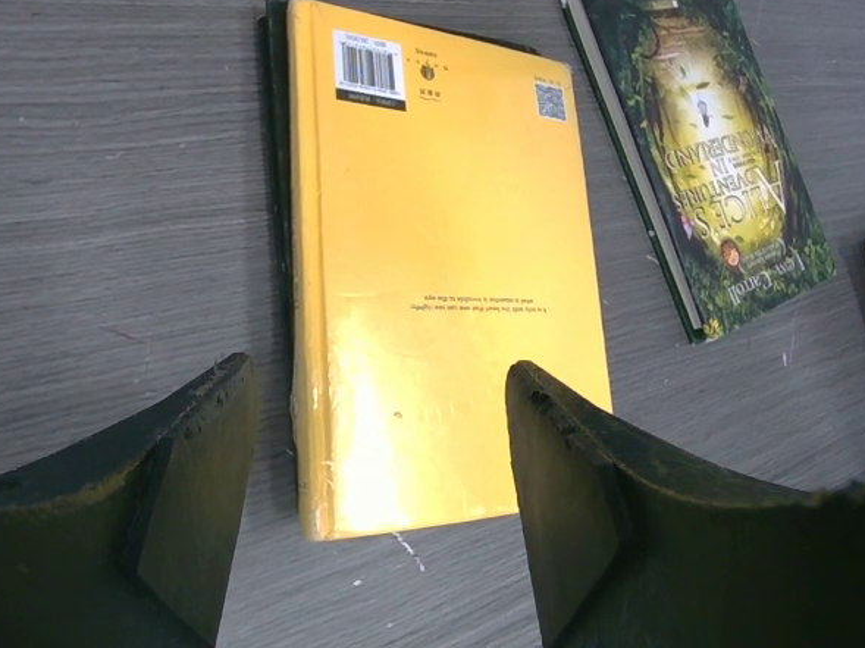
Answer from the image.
How far is the yellow book seen at (429, 207) laterally from where the fingertips are? Reply in plain English.
The off-center distance of the yellow book seen at (429, 207) from the gripper centerline is 0.7 inches to the right.
my fingertips and the green-gold Alice book seen at (708, 134): how far apart? Reply in plain English.
Straight-line range from the fingertips to the green-gold Alice book seen at (708, 134): 13.2 inches.
How far forward, along the gripper's axis, is the darker book seen at (275, 163) from the tips of the jaws? Reply in plain English.
Only counting the approach direction, the darker book seen at (275, 163) is forward of the fingertip plane by 5.4 inches.
